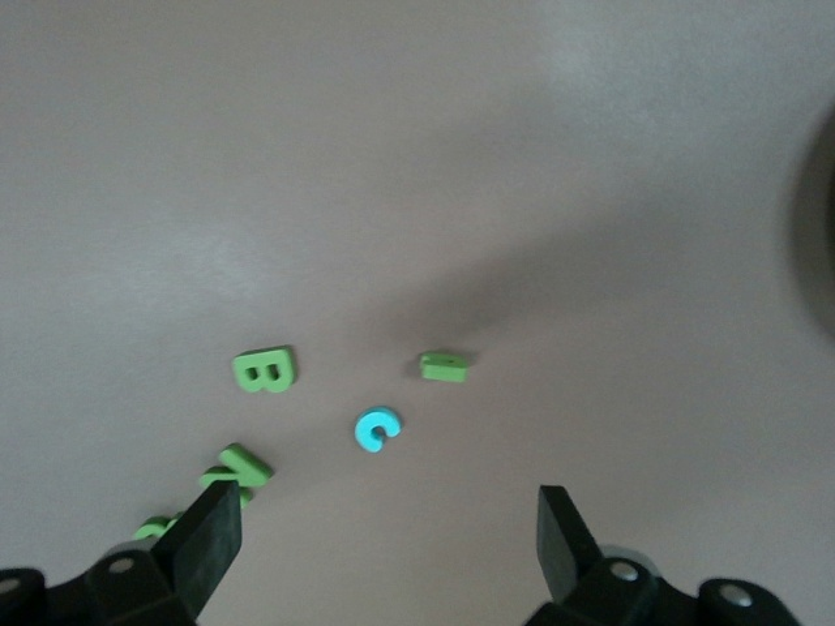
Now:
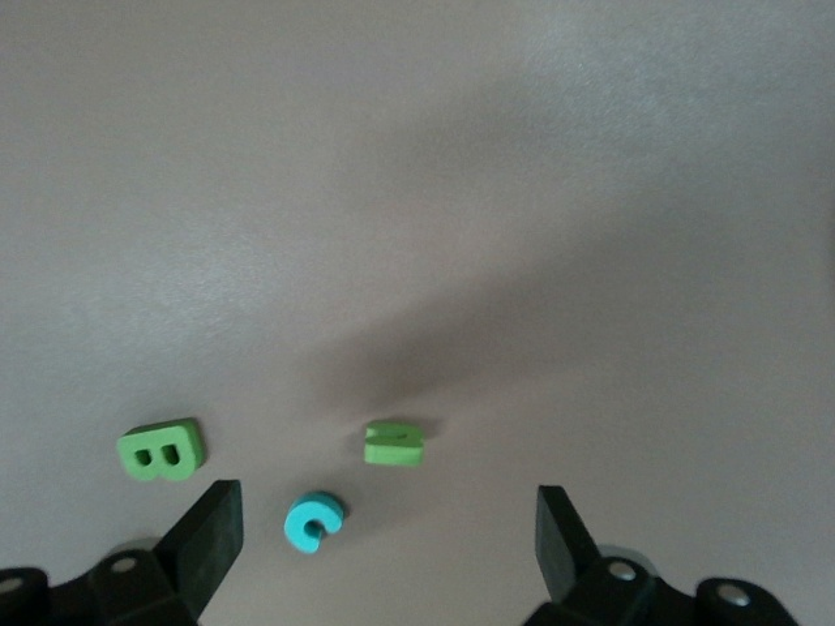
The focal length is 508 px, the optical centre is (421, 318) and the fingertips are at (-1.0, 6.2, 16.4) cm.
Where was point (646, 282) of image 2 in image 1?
[636, 251]
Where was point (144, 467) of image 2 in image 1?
[252, 381]
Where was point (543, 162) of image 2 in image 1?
[562, 157]
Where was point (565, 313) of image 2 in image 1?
[574, 273]
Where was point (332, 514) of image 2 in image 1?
[392, 422]
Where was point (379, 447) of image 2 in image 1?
[433, 367]
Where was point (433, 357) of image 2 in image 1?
[473, 304]
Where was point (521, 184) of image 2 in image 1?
[544, 174]
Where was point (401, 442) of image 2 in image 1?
[450, 365]
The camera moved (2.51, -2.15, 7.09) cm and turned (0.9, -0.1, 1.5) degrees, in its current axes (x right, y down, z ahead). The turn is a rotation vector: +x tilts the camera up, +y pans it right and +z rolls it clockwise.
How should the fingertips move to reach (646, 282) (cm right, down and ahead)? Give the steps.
Match in image 1: (636, 251)
Lens distortion: small
Without the rotation = (636, 251) rotated by (-0.9, 0.1, -1.5) degrees = (635, 253)
Shift in y = 253 - 282 = -29 px
Pixels from centre = 253 - 318 = -65 px
Depth = (focal length * move down - pixels from centre * move ahead) / shift = (508 * (-2.15) - (-65) * 7.09) / (-29) = (-1092.2 - (-460.85)) / (-29) = -631.35 / (-29) = 21.8 cm
Right of the camera = (x - centre x) * depth / focal length = (646 - 421) * 21.8 / 508 = 9.7 cm
Down from the camera = (y - centre y) * depth / focal length = (282 - 318) * 21.8 / 508 = -1.5 cm
Offset = (right, down, depth) - fingertips = (9.7, -1.5, 21.8) - (-1.0, 6.2, 16.4) = (10.7, -7.7, 5.4) cm
Between the fingers? no
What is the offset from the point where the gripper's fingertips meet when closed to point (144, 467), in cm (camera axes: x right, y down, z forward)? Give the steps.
Match in image 1: (252, 381)
Lens distortion: small
Without the rotation = (252, 381) rotated by (-0.9, 0.1, -1.5) degrees = (254, 393)
Shift in x = 254 - 144 = 110 px
Pixels from centre = 254 - 421 = -167 px
Depth = (focal length * move right - pixels from centre * move ahead) / shift = (508 * 2.51 - (-167) * 7.09) / 110 = (1275.08 - (-1184.03)) / 110 = 2459.11 / 110 = 22.4 cm
Right of the camera ~ -12.4 cm
Down from the camera ~ 6.7 cm
Offset = (right, down, depth) - fingertips = (-12.4, 6.7, 22.4) - (-1.0, 6.2, 16.4) = (-11.4, 0.5, 6.0) cm
Between the fingers? no
